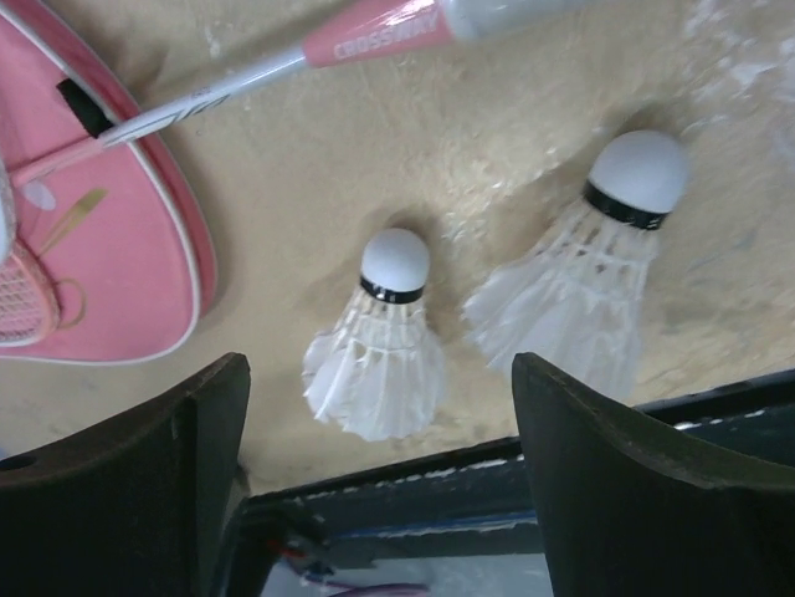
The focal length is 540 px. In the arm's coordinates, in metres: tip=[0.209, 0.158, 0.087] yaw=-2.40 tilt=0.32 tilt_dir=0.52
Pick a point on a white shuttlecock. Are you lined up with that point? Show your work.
White shuttlecock: pixel (374, 361)
Where the gripper would land: (448, 196)
Error right in the picture: about -0.017 m
Error up in the picture: about -0.057 m
Picture right, in the arm's axes = (cos(yaw), sin(yaw)) = (cos(-2.40), sin(-2.40)) = (-0.737, -0.675)
Picture up, in the arm's axes = (-sin(yaw), cos(yaw)) = (0.675, -0.737)
Move = error right * picture right + error up * picture up = -0.017 * (-0.737, -0.675) + (-0.057) * (0.675, -0.737) = (-0.026, 0.053) m
Goal = tip + move = (0.209, 0.158) + (-0.026, 0.053) = (0.183, 0.211) m
Distance to move = sqrt((-0.026)^2 + 0.053^2) = 0.059 m
Lined up (within 0.02 m)? 0.059 >= 0.02, so no
